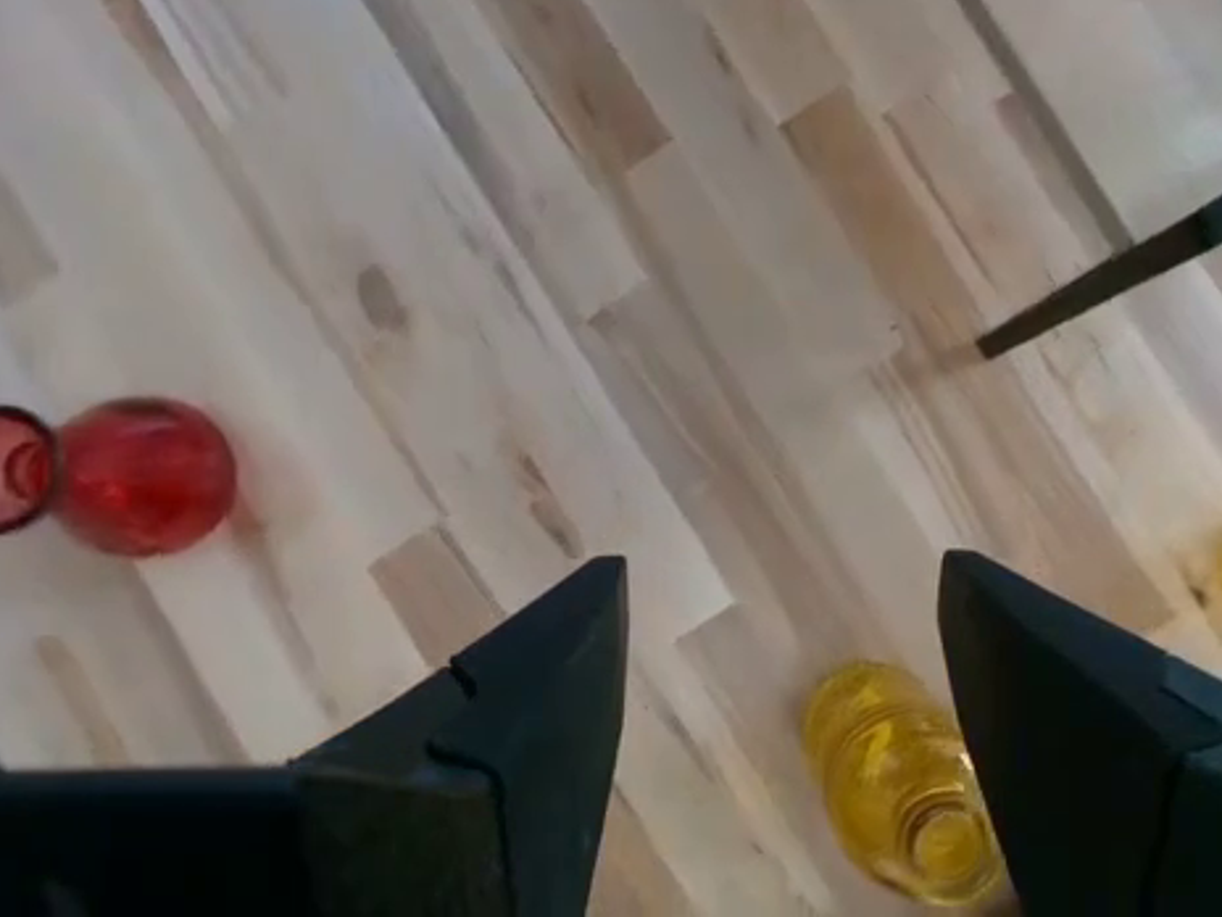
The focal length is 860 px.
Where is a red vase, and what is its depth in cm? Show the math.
Pixel: (130, 472)
Endpoints: (84, 412), (84, 541)
Size in pixels = 541 - 412 = 129 px
Actual size: about 5.0 cm
Distance = focal length * actual size / size in pixels = 860 * 5.0 / 129 = 33.3 cm
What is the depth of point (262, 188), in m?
0.39
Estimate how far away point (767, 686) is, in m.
0.38
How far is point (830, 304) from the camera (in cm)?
39.3
